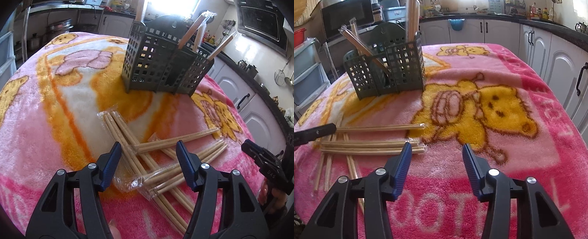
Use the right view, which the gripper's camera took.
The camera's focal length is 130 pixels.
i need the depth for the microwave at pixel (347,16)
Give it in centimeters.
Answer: 52.8 centimeters
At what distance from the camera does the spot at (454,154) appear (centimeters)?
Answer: 15.8 centimeters
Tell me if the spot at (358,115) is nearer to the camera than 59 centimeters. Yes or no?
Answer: yes
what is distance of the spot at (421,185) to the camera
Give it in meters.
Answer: 0.132 meters
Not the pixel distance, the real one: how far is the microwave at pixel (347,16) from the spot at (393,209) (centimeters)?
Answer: 107.6 centimeters
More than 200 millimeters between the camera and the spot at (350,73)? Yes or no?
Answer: yes
